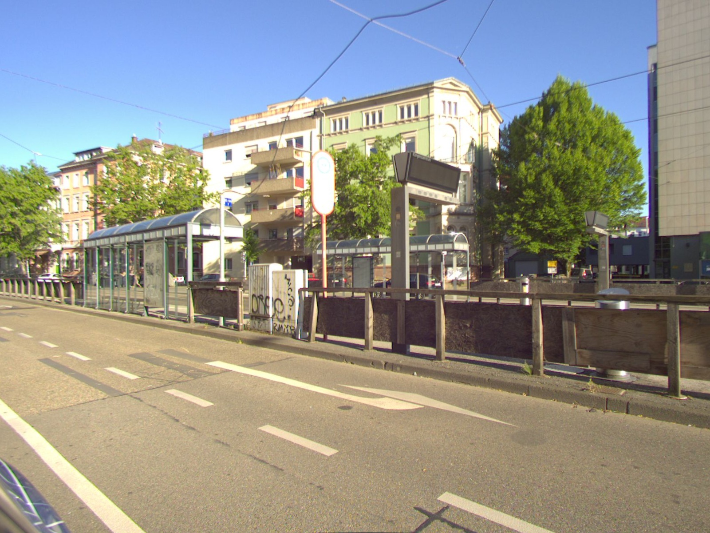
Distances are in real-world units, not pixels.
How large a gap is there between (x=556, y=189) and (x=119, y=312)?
2494 centimetres

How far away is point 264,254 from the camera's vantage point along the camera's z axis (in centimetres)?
4390

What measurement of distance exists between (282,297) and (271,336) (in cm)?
82

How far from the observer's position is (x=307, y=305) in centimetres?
870

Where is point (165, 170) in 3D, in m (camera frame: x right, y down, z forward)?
(-20.06, -9.93, 47.66)

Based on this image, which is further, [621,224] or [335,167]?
[621,224]

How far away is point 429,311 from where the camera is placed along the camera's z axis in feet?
21.7

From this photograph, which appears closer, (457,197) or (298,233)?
(457,197)

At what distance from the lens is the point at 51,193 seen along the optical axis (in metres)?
59.8

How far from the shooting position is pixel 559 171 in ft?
93.3

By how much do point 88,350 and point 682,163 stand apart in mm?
38623

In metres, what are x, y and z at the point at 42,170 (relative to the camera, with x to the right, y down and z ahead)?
(-40.51, -12.11, 58.86)

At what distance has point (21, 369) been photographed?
702 cm

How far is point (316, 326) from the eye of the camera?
8366 mm

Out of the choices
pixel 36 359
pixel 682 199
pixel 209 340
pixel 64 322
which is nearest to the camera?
pixel 36 359

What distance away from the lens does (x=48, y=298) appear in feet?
68.9

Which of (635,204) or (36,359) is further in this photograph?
(635,204)

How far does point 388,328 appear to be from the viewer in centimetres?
713

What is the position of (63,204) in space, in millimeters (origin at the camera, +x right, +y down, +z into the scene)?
(-39912, -8304, 62175)

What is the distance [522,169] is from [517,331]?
87.4ft

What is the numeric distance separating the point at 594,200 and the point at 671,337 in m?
30.6

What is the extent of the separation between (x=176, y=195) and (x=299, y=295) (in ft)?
132

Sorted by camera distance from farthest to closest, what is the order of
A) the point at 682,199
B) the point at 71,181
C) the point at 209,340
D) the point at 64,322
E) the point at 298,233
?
the point at 71,181 → the point at 298,233 → the point at 682,199 → the point at 64,322 → the point at 209,340
